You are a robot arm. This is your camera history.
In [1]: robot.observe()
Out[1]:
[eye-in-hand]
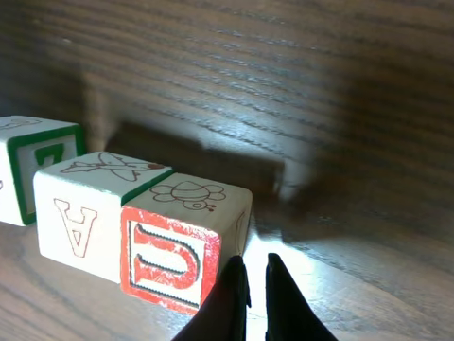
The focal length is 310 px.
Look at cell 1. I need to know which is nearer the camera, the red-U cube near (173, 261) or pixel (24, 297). red-U cube near (173, 261)
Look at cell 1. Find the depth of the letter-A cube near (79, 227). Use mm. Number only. 93
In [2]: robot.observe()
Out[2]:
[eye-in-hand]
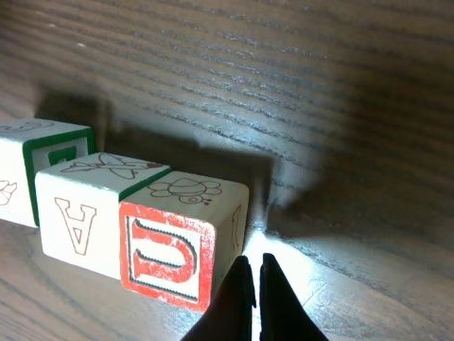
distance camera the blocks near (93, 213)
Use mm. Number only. 90
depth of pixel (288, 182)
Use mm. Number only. 99
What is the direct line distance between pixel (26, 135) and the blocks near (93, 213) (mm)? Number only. 35
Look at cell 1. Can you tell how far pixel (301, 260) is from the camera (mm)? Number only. 105
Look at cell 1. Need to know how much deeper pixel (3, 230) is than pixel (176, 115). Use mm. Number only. 49
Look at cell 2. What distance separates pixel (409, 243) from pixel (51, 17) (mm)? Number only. 143
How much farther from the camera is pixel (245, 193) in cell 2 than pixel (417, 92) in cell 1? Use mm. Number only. 24
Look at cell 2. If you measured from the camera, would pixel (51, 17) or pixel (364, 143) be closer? pixel (364, 143)
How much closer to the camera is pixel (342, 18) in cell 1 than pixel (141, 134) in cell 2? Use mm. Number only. 34
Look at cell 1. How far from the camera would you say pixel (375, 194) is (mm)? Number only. 90
